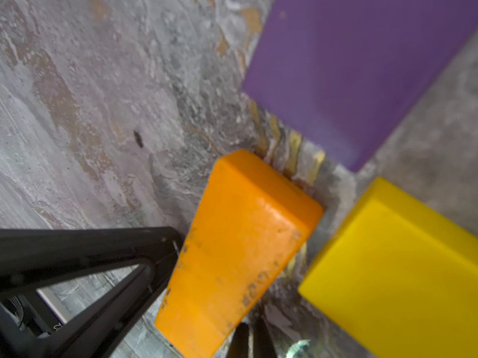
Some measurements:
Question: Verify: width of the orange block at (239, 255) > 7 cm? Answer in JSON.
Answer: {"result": false}

